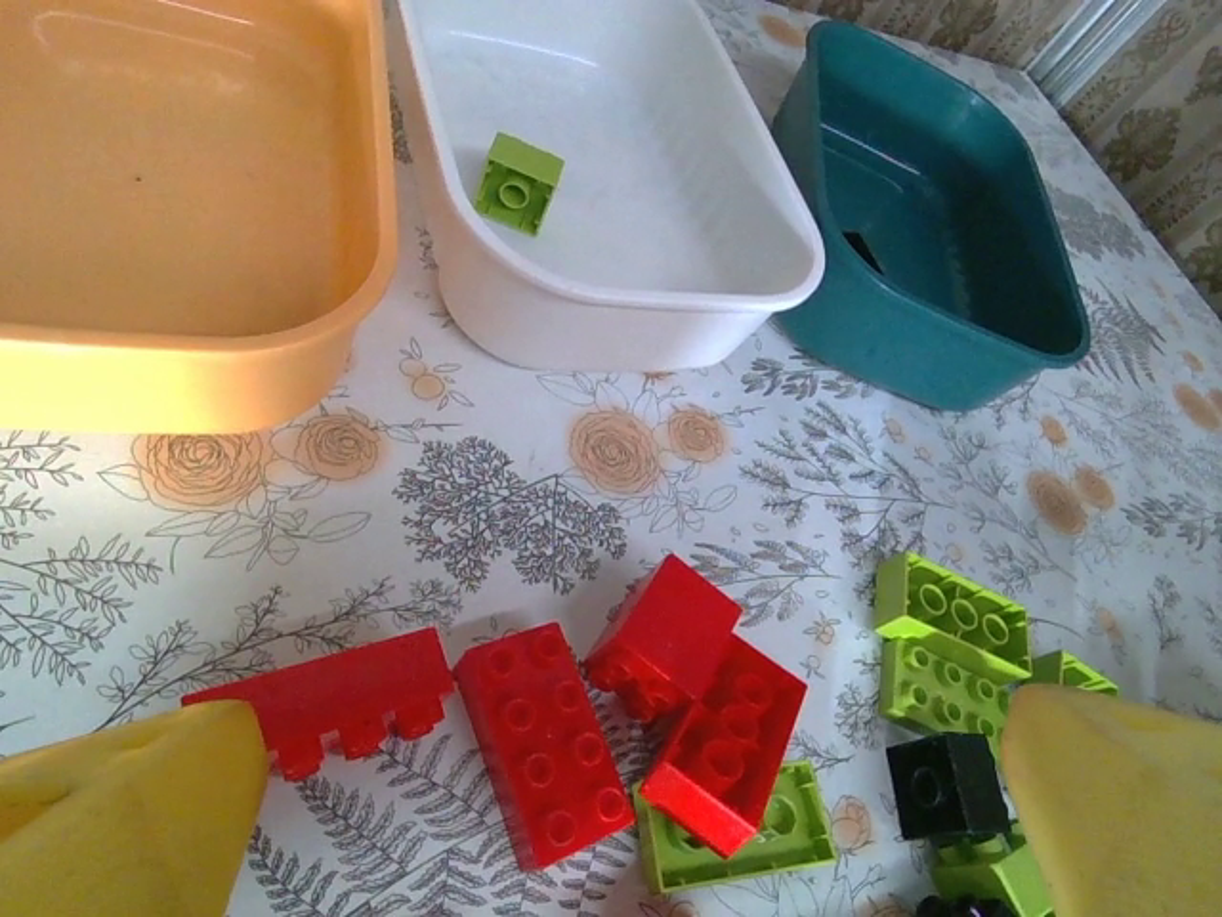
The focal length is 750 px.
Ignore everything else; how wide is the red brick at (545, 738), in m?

I'd say 0.035 m.

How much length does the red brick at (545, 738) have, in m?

I'd say 0.063 m.

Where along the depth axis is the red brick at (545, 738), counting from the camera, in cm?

21.5 cm from the camera.

